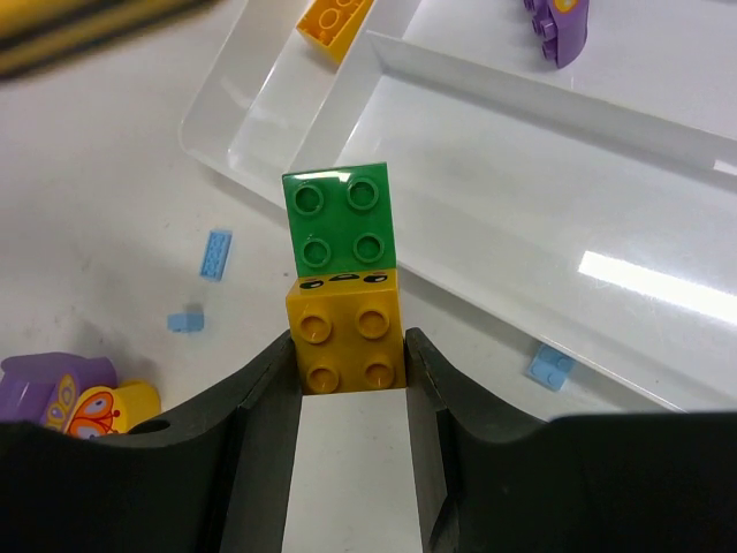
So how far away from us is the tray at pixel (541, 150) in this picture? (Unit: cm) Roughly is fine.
23 centimetres

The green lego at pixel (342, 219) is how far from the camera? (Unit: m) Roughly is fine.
0.14 metres

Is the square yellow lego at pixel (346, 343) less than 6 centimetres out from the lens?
no

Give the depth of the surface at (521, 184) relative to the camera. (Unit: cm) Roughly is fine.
23 centimetres

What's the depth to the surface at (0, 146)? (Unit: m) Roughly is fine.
0.42 metres

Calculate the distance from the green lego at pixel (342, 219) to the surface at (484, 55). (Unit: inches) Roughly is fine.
7 inches

